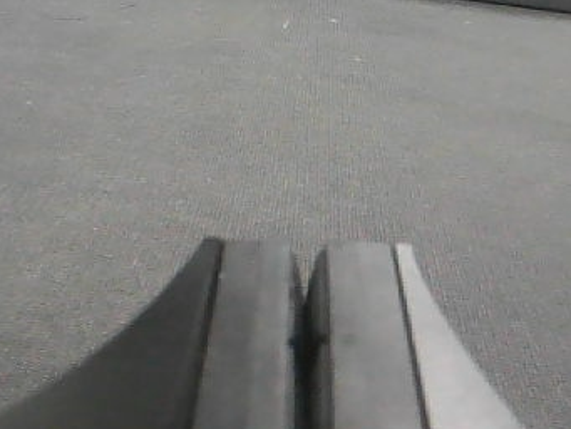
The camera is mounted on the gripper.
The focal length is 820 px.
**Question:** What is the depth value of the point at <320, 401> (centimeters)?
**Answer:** 8.6 centimeters

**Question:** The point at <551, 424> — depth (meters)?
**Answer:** 0.332 meters

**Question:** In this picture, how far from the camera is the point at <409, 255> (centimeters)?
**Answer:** 11.4 centimeters

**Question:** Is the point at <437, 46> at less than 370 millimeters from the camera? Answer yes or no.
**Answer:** No

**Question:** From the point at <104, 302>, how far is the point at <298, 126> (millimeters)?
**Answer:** 238 millimeters

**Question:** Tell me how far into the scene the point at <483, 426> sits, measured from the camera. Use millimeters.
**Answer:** 82 millimeters

